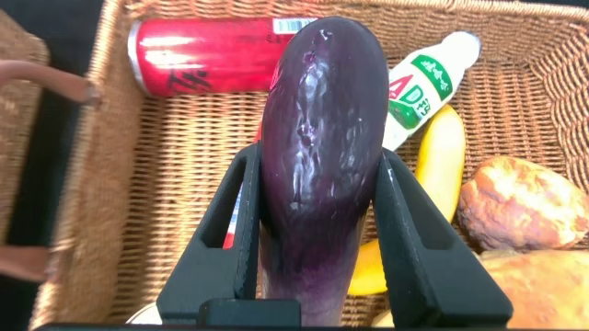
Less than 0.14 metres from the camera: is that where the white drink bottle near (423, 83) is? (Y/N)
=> N
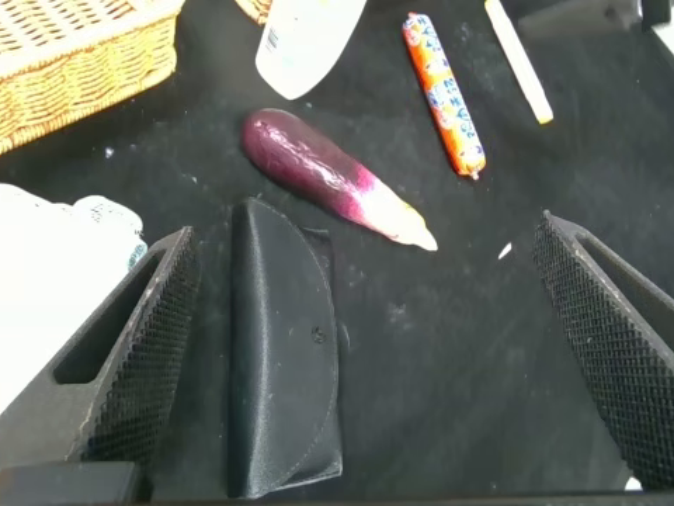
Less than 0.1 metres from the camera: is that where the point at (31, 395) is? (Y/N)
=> Y
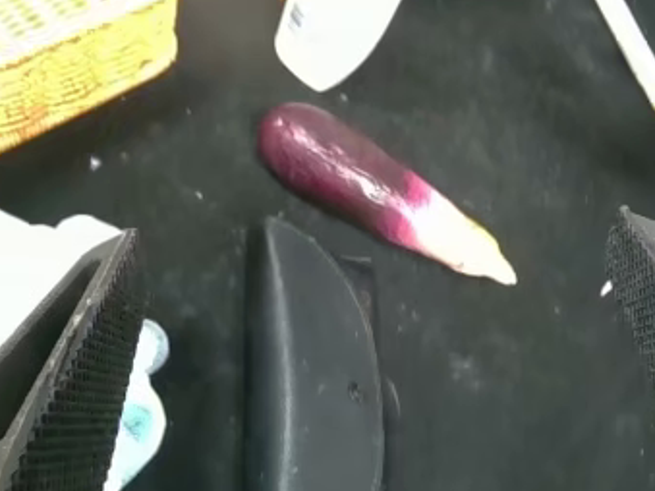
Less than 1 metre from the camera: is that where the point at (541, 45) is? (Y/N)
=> Y
